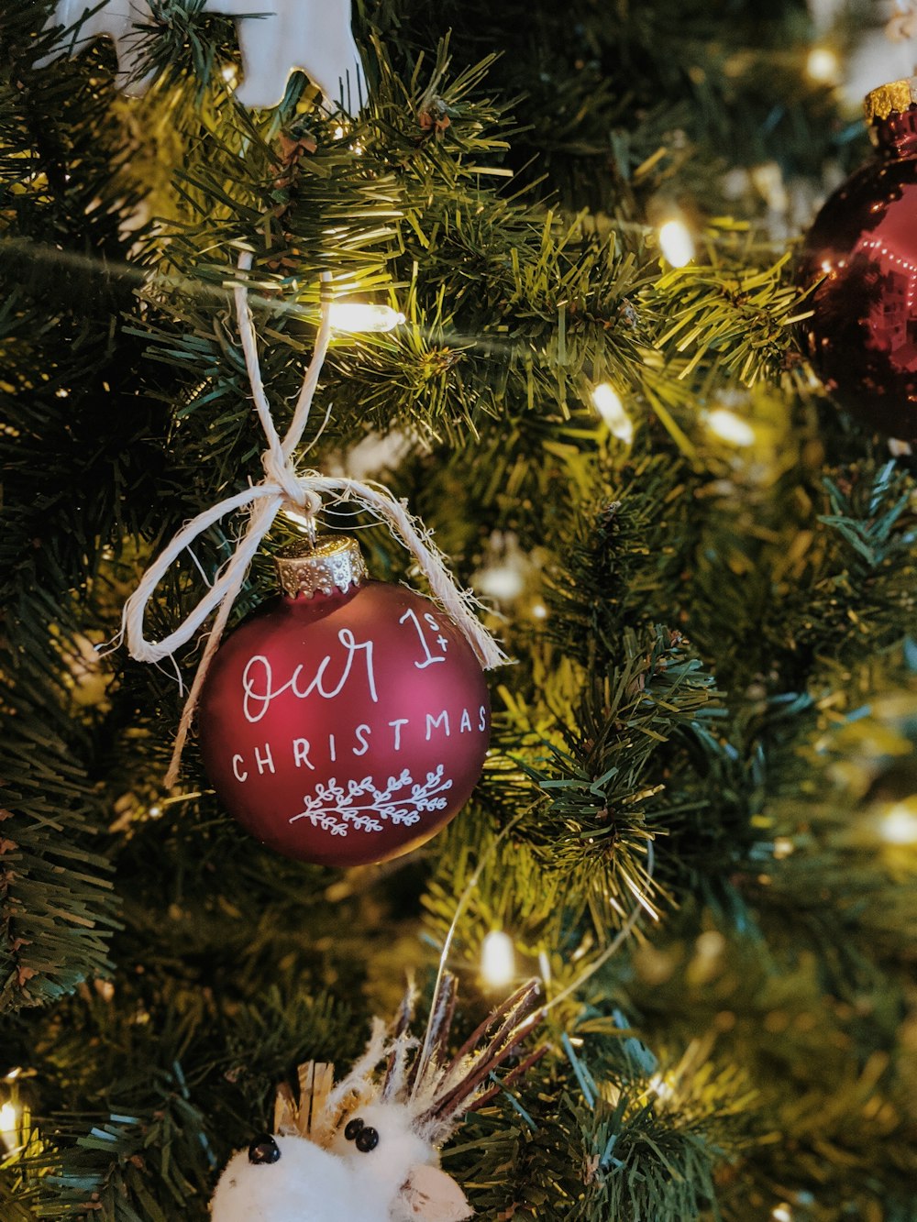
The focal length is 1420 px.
Prompt: What's the depth to the gold ornament cap at (321,566)? Answer in centimetres. Just the number.
Response: 34

Prompt: What does the dark red ornament at (344,714) measure across? Answer in centimetres. Just the number.
Response: 7

Prompt: open gripper how much for the raffia ribbon? Answer in centimetres. Just the number.
Response: 8

Prompt: Check the length of the warm glowing light at (365,316). Answer in centimetres. Just the number.
Response: 2

Prompt: how long is the thing, the gold ornament cap at (321,566)
Answer in centimetres. Just the number.
Response: 2

Prompt: Give me a length estimate for the raffia ribbon. Answer in centimetres. Just the number.
Response: 13

